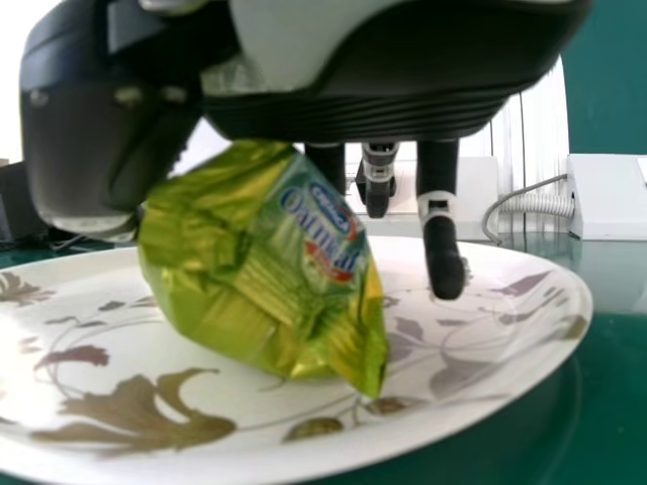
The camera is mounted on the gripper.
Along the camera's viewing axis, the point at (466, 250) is 8.9 inches out.
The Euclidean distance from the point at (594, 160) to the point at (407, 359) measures 16.6 inches.
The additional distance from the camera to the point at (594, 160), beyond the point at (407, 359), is 11.5 inches.
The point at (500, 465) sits 2.3 inches from the camera.
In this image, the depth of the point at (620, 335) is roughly 4.3 inches.
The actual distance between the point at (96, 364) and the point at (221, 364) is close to 1.5 inches.
